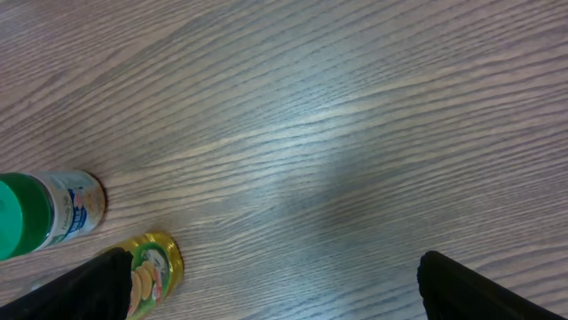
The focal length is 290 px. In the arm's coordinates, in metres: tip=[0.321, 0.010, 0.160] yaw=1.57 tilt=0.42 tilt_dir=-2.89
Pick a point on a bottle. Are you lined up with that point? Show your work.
Bottle: pixel (51, 200)
Going straight down, the gripper lands at: (303, 193)
Gap right in the image ≈ -0.200 m
Gap up in the image ≈ -0.002 m
Image right, in the arm's axes = (cos(yaw), sin(yaw)) = (cos(1.57), sin(1.57)) = (0.001, 1.000)
Image up, in the arm's axes = (-sin(yaw), cos(yaw)) = (-1.000, 0.001)
Move = gap right × image right + gap up × image up = -0.200 × (0.001, 1.000) + (-0.002) × (-1.000, 0.001) = (0.002, -0.200) m
New position = tip + move = (0.321, 0.010) + (0.002, -0.200) = (0.323, -0.190) m
Distance to move = √(0.002² + (-0.200)²) = 0.200 m
Lined up (within 0.02 m)? 0.200 ≥ 0.02, so no
